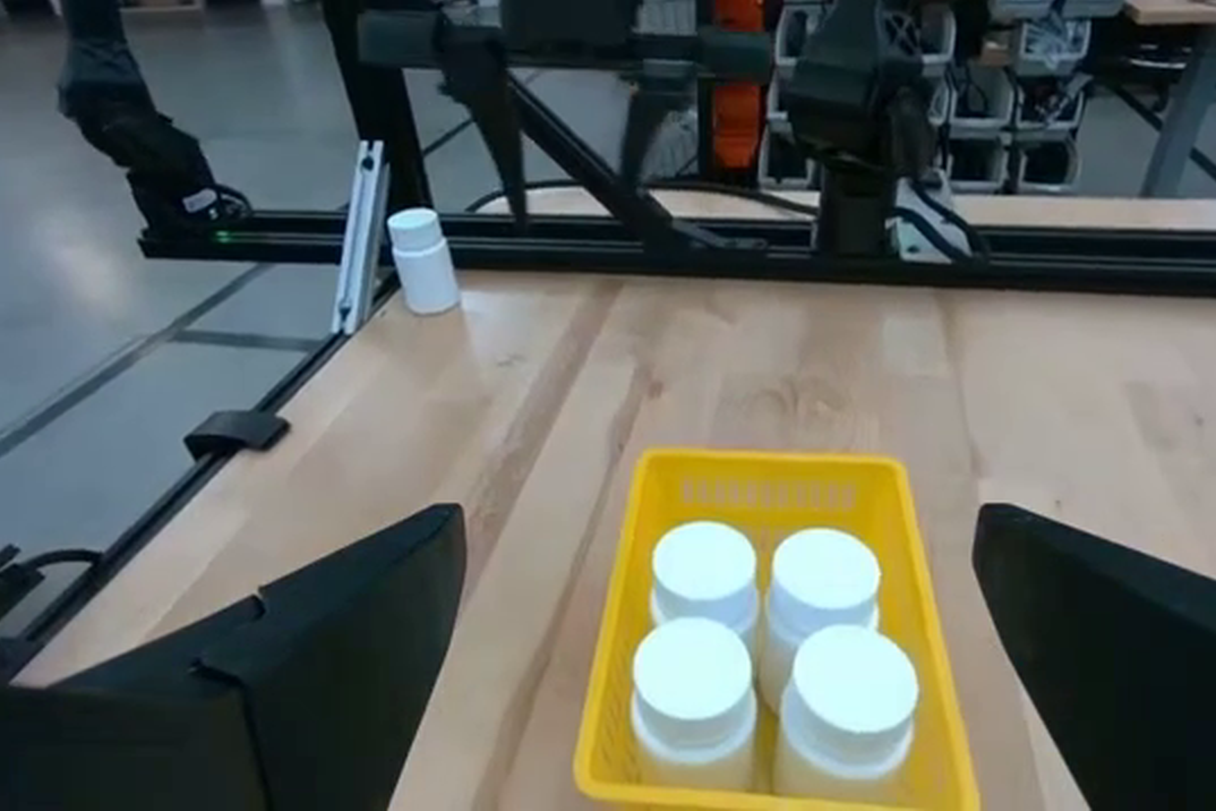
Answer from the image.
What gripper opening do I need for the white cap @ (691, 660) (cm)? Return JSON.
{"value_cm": 3.4}
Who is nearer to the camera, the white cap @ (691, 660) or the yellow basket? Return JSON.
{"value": "white cap"}
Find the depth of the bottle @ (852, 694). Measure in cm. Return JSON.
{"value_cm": 20.9}
